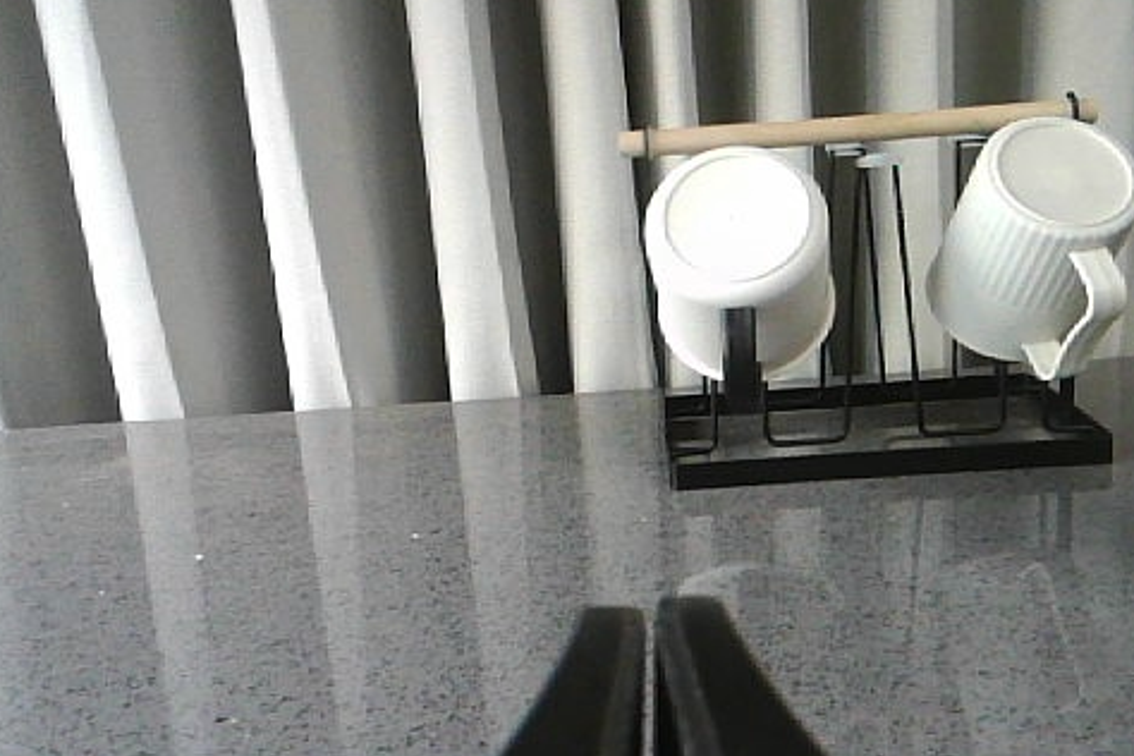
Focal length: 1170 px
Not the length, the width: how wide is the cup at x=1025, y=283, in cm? 8.3 cm
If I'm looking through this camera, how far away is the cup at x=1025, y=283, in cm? 54.9 cm
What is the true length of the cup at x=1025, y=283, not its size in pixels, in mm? 120 mm
